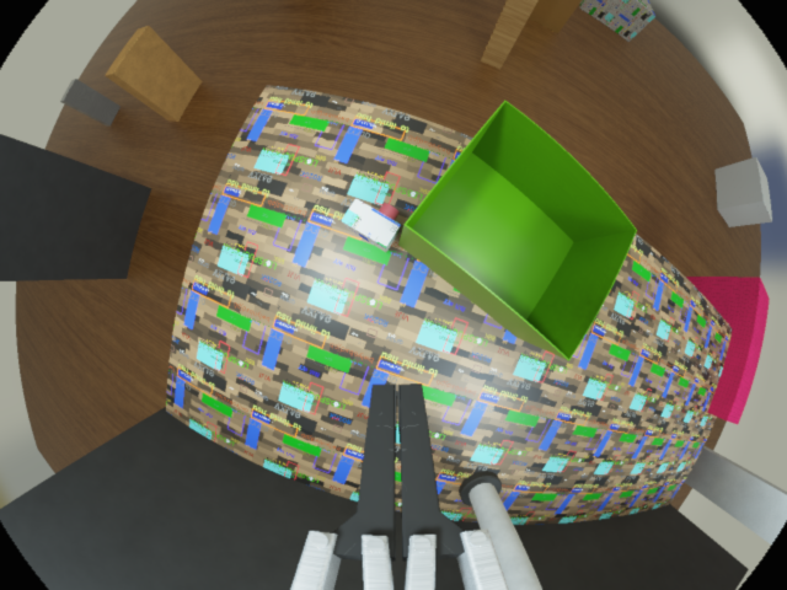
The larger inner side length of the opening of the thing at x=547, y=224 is 10.0 in.
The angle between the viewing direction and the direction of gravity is 3°.
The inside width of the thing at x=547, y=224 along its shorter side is 8.4 in.
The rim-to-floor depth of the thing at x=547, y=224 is 6.5 in.
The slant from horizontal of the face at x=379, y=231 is 0°.
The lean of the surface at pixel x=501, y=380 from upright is 90°.
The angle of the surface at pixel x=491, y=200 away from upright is 90°.
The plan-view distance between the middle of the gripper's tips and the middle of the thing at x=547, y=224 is 8.4 in.
